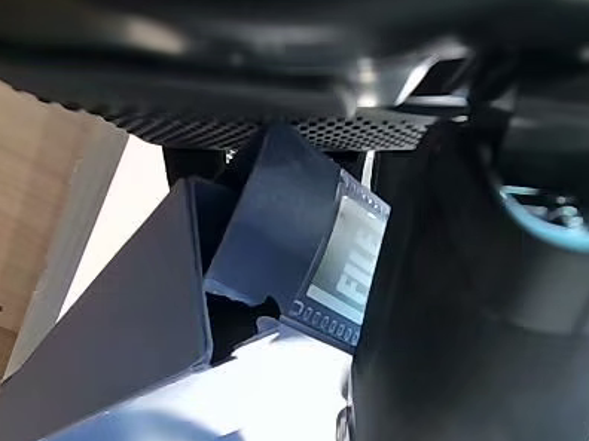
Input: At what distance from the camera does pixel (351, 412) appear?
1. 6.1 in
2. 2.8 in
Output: 2.
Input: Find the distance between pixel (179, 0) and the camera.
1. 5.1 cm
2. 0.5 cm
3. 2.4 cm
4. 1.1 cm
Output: 1.
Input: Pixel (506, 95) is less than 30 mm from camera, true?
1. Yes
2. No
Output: 2.
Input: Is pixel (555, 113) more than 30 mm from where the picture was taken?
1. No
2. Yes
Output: 2.
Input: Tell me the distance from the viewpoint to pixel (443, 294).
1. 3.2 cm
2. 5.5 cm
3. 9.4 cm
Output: 2.
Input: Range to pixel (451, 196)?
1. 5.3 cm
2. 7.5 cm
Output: 1.
